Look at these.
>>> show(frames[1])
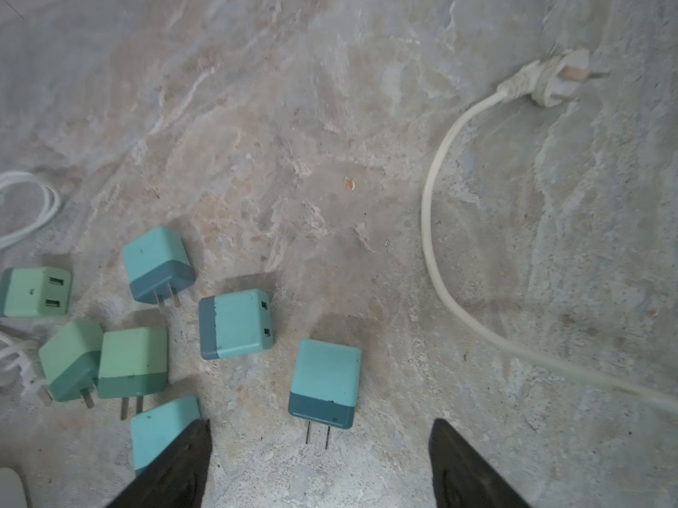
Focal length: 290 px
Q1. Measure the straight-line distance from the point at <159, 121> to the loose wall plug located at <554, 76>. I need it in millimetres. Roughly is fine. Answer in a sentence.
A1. It's about 321 mm.

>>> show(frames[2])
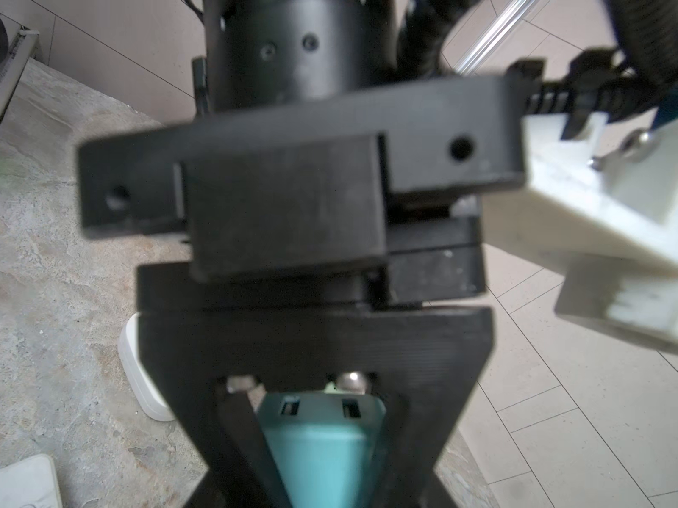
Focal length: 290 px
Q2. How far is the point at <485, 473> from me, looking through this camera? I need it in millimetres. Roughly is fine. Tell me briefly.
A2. Maybe 568 mm.

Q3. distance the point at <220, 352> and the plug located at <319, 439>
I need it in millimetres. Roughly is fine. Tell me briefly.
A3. Estimated: 36 mm.

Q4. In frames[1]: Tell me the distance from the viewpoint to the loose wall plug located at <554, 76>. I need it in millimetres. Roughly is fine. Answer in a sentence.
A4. It's about 207 mm away.

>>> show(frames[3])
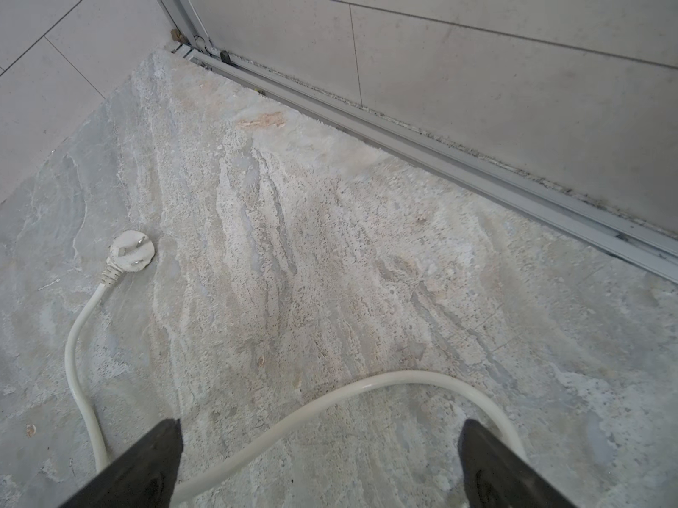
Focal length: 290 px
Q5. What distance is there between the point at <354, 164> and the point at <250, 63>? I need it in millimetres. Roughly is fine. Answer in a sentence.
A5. I get 285 mm.

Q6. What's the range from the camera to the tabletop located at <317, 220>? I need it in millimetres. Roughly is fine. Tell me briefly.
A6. Depth: 223 mm.

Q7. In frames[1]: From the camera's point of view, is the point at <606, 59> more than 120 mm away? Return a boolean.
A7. true

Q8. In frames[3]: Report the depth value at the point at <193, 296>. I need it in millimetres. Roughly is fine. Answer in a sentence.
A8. It's 217 mm away.

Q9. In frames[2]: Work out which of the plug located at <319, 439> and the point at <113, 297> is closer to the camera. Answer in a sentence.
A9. The plug located at <319, 439> is the nearer one.

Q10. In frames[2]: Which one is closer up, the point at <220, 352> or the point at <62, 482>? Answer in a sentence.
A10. The nearer one is the point at <220, 352>.

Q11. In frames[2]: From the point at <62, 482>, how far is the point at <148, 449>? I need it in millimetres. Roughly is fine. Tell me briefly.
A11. Around 54 mm.

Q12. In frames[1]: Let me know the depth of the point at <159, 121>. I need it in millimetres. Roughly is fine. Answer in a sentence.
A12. That's 273 mm.

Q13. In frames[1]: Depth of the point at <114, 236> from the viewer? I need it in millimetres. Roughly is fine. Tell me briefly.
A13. 247 mm from the camera.

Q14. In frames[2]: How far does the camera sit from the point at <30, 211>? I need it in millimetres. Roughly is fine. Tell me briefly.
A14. Approximately 260 mm.

